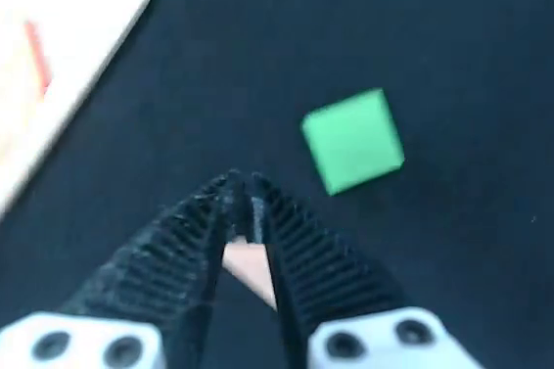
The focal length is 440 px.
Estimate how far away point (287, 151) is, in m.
0.199
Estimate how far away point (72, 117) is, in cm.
18.6
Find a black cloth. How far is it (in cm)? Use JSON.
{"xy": [293, 6], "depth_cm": 19.2}
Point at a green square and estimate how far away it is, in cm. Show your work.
Pixel: (351, 136)
Opposite edges: (313, 156), (394, 125)
Size in the image = √((394 - 313)² + (156 - 125)²) = 87 px
Actual size ≈ 4.0 cm
Distance = focal length × actual size / size in the image = 440 × 4.0 / 87 = 20.2 cm
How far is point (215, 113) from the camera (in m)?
0.193
